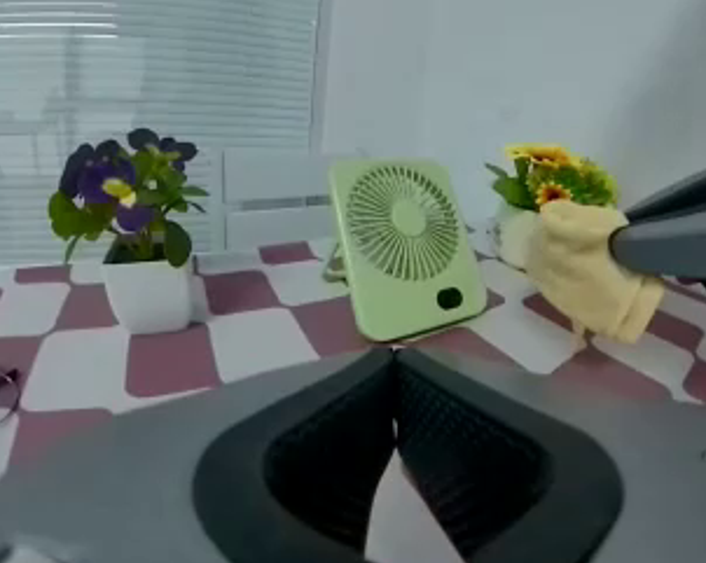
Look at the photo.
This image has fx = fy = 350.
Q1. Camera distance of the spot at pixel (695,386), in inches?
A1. 9 in from the camera.

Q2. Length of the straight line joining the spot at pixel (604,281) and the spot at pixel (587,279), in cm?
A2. Straight line: 1 cm.

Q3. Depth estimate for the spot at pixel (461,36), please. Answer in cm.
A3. Maybe 61 cm.

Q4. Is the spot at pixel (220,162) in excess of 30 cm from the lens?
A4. yes

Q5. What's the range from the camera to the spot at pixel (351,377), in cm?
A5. 10 cm or so.

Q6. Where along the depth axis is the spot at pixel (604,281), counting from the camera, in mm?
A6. Depth: 183 mm.

